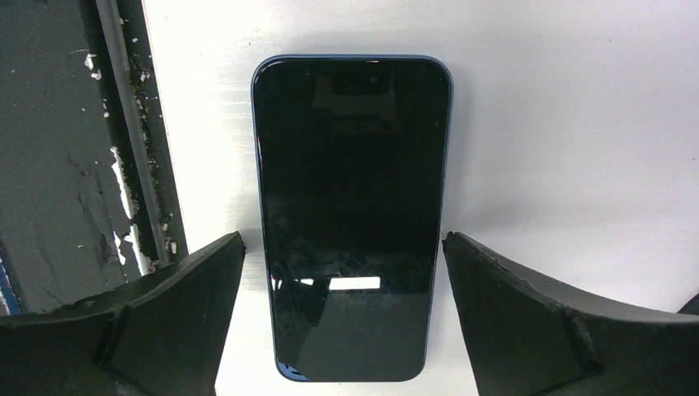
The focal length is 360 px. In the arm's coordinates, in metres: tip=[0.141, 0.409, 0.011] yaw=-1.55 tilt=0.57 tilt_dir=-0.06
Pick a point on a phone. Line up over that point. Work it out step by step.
Phone: pixel (351, 214)
Going straight down, the gripper lands at: (343, 239)
Offset right in the picture ≈ 0.003 m
Offset up in the picture ≈ 0.013 m
Picture right, in the arm's axes = (cos(yaw), sin(yaw)) = (cos(-1.55), sin(-1.55)) = (0.021, -1.000)
Picture up, in the arm's axes = (-sin(yaw), cos(yaw)) = (1.000, 0.021)
Move = offset right · picture right + offset up · picture up = 0.003 · (0.021, -1.000) + 0.013 · (1.000, 0.021) = (0.013, -0.003) m
Goal = tip + move = (0.141, 0.409) + (0.013, -0.003) = (0.154, 0.406) m
Distance to move = √(0.013² + (-0.003)²) = 0.013 m
Lined up before the move (within 0.02 m)? 0.013 < 0.02, so yes
